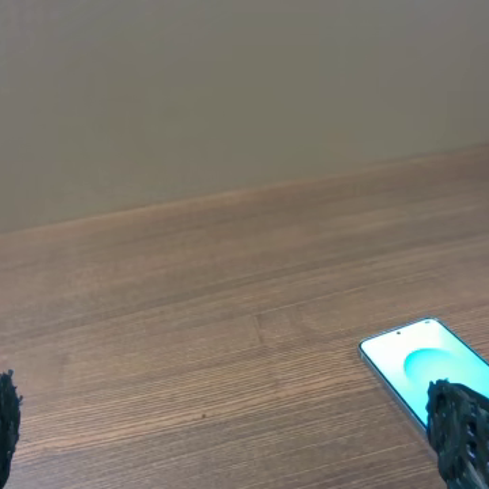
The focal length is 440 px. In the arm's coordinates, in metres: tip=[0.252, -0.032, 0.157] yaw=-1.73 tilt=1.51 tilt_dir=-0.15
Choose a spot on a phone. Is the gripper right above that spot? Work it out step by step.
Phone: pixel (417, 353)
Where the gripper would land: below the picture
Gap right in the picture ≈ 0.113 m
Gap up in the picture ≈ 0.172 m
Picture right, in the arm's axes = (cos(yaw), sin(yaw)) = (cos(-1.73), sin(-1.73)) = (-0.159, -0.987)
Picture up, in the arm's axes = (-sin(yaw), cos(yaw)) = (0.987, -0.159)
Move = gap right × picture right + gap up × picture up = 0.113 × (-0.159, -0.987) + 0.172 × (0.987, -0.159) = (0.152, -0.139) m
Target = tip + move = (0.252, -0.032) + (0.152, -0.139) = (0.404, -0.171) m
Length of the move = √(0.152² + (-0.139)²) = 0.206 m
Lined up (within 0.02 m)? 0.206 ≥ 0.02, so no
